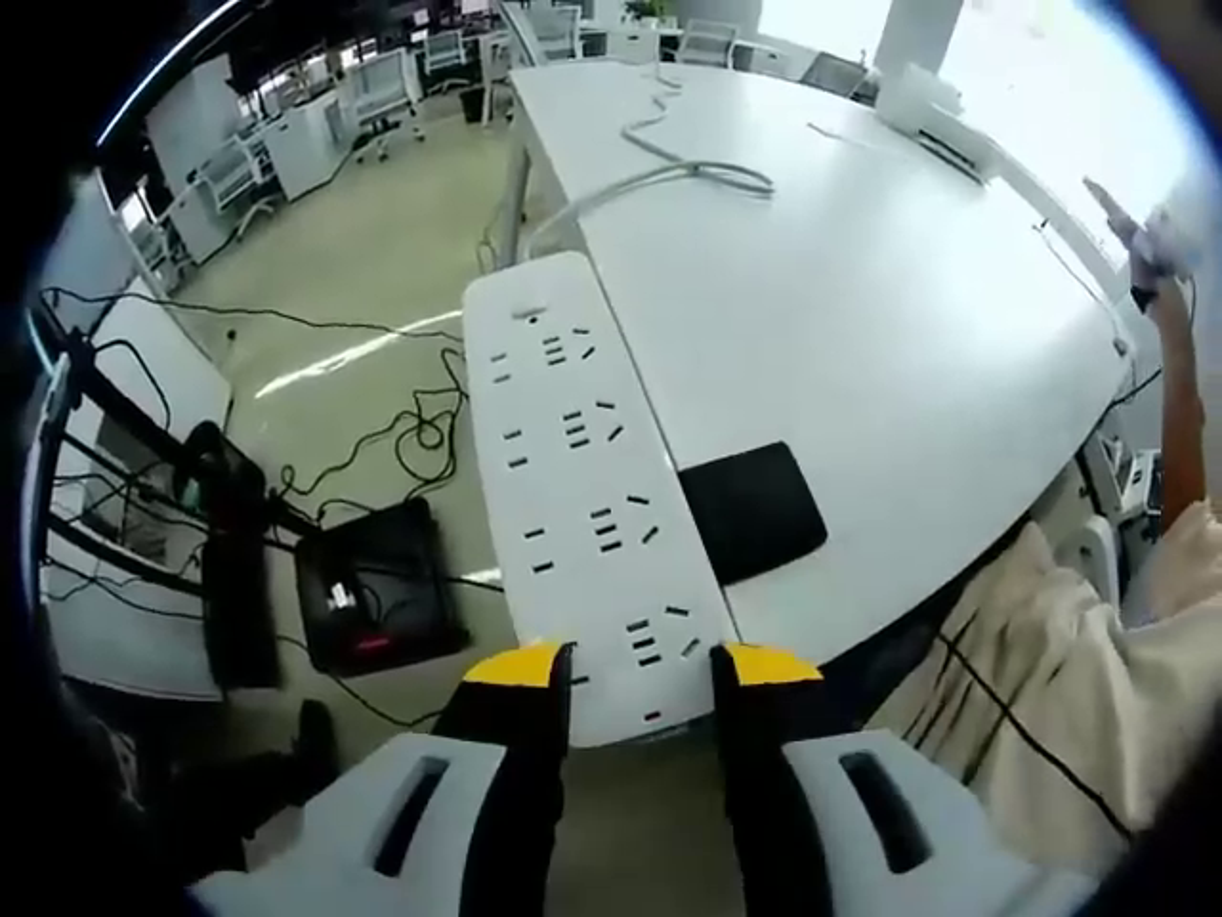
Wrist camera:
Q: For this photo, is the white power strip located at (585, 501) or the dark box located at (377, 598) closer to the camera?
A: The white power strip.
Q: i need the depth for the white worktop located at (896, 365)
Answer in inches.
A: 8.1 inches.
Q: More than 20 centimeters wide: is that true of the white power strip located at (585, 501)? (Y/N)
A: N.
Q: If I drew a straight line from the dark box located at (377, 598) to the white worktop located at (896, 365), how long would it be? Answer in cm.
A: 99.0 centimeters.
